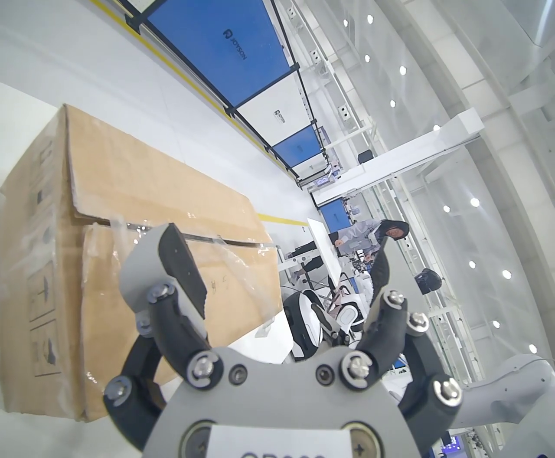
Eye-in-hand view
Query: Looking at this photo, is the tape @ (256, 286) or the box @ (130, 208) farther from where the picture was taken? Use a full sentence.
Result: Comparing the tape @ (256, 286) with the box @ (130, 208), the object at greater depth is the tape.
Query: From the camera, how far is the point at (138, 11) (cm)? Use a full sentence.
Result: The point at (138, 11) sits 155 cm from the camera.
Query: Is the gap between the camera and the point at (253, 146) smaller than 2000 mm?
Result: Nope
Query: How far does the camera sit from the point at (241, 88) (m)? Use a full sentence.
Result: Relative to the camera, the point at (241, 88) sits at a depth of 2.72 m.
